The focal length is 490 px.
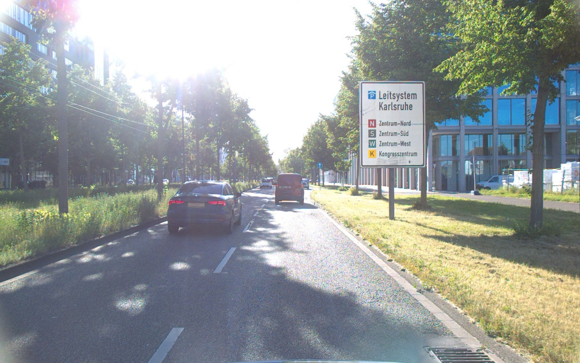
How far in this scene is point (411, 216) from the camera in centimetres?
1894

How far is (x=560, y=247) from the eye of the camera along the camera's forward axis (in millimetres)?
11127

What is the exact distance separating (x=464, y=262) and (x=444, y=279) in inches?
76.3

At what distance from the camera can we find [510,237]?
1264 cm

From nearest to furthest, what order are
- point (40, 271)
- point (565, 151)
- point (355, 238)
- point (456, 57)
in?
point (40, 271) < point (456, 57) < point (355, 238) < point (565, 151)

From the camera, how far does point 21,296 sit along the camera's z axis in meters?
6.44

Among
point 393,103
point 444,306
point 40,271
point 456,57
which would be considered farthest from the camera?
point 393,103

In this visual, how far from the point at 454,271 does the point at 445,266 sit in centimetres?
54

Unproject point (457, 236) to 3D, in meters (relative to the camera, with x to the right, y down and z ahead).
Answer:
(4.45, 1.51, 13.36)

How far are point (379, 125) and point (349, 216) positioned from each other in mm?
3600

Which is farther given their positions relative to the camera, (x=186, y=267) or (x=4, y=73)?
(x=4, y=73)

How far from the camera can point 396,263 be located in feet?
29.8

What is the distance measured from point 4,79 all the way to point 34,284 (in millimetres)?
29438

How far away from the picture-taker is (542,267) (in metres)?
8.85

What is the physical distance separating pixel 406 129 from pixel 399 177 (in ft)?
191

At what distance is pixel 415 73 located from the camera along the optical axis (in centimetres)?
2085

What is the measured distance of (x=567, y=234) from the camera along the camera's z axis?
1325cm

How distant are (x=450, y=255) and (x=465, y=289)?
3180 millimetres

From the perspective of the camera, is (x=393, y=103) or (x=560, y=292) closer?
(x=560, y=292)

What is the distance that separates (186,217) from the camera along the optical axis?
11.9m

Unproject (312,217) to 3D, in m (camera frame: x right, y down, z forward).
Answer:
(0.72, 1.51, 19.88)

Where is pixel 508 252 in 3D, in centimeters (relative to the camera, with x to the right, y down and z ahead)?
(466, 153, 1064)

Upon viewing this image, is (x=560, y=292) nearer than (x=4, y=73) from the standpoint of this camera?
Yes
